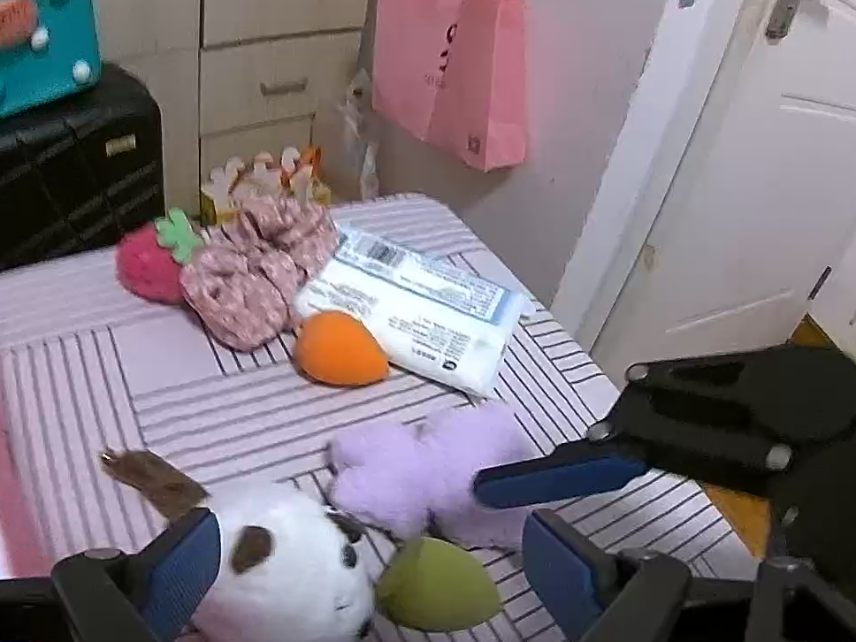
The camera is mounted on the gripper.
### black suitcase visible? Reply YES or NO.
YES

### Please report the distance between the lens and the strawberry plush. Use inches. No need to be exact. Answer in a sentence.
It's roughly 15 in from the lens.

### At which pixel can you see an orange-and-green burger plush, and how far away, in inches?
There isn't an orange-and-green burger plush in this view.

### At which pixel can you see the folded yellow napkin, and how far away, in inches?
I can't find the folded yellow napkin in this picture.

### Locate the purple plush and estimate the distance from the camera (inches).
x=419, y=476, 12 in

